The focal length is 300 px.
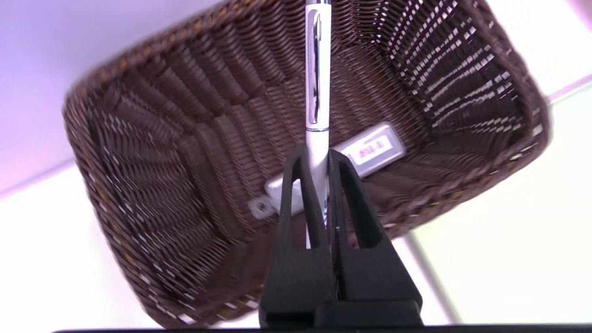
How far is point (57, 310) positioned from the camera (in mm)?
294

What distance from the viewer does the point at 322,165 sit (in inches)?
4.44

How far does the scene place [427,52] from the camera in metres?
0.25

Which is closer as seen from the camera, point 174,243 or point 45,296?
point 174,243

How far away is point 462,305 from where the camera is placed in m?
0.26

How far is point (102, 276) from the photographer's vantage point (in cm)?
29.6

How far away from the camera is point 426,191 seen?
193 mm

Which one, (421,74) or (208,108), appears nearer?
(421,74)

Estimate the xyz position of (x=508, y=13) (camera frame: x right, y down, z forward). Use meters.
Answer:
(0.225, -0.163, 0.311)

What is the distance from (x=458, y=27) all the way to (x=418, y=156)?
107 mm

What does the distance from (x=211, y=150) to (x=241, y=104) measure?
0.183 ft

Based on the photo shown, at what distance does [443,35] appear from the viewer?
22.9 centimetres

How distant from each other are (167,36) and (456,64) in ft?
0.71

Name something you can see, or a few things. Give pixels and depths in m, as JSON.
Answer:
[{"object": "basket", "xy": [139, 139], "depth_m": 0.254}, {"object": "pen", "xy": [316, 92], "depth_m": 0.108}]

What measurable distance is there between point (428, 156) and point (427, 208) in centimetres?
8.5

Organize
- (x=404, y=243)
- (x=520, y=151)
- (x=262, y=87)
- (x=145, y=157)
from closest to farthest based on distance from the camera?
1. (x=520, y=151)
2. (x=145, y=157)
3. (x=404, y=243)
4. (x=262, y=87)

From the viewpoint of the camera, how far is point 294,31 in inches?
9.90

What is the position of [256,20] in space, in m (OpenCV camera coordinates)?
(-0.029, -0.110, 0.222)
